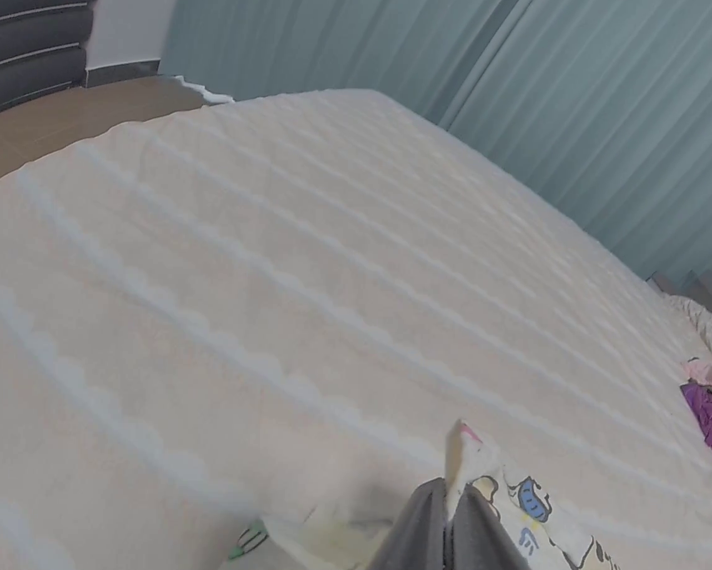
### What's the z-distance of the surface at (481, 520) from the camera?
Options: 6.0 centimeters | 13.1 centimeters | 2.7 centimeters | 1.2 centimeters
6.0 centimeters

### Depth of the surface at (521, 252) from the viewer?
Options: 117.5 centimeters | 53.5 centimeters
53.5 centimeters

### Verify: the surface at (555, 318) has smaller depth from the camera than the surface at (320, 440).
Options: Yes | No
No

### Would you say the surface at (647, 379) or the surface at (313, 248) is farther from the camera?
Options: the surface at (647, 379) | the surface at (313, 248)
the surface at (647, 379)

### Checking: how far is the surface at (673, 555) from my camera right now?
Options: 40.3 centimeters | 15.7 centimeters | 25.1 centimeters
15.7 centimeters

